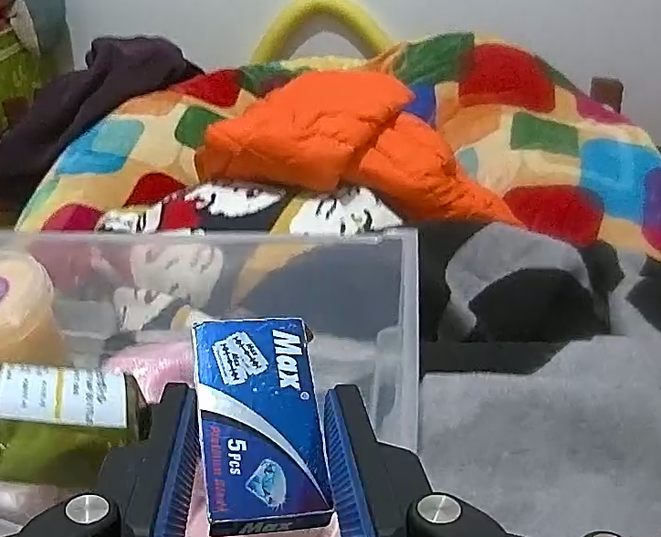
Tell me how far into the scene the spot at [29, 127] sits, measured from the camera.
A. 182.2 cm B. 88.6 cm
B. 88.6 cm
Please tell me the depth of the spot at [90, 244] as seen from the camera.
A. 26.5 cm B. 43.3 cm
A. 26.5 cm
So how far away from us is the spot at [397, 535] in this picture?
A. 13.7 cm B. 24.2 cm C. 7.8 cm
C. 7.8 cm
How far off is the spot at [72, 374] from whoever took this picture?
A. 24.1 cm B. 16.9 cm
B. 16.9 cm
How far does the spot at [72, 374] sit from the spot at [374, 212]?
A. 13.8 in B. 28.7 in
A. 13.8 in
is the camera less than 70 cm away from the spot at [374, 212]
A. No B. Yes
B. Yes
